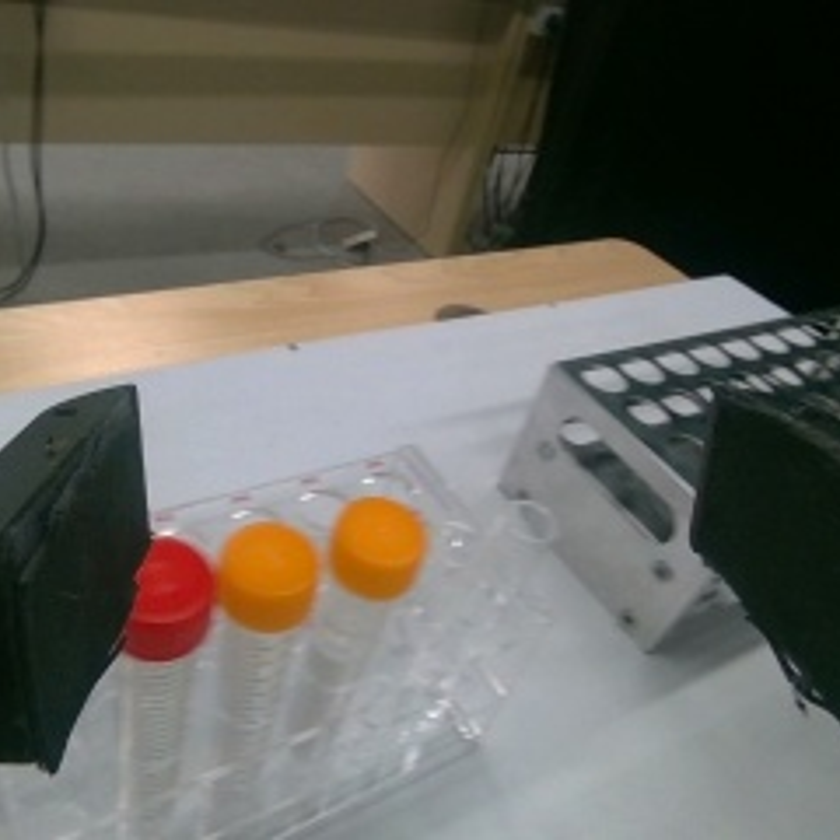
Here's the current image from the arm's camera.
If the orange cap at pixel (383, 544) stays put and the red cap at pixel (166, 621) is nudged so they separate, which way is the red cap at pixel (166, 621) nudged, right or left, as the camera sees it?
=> Left
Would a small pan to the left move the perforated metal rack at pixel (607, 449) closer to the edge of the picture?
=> Yes
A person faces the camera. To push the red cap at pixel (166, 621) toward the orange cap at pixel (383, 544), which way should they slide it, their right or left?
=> Left
